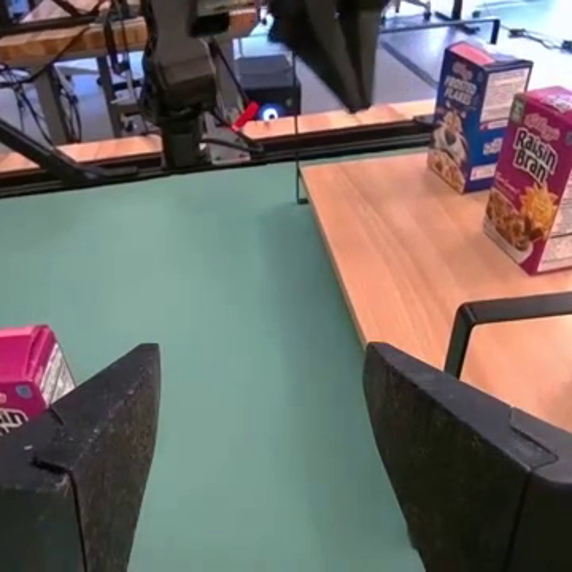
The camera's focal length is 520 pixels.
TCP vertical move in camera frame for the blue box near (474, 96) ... Up.
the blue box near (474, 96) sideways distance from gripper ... Right by 20.4cm.
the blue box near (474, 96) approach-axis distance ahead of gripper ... 38.2cm.
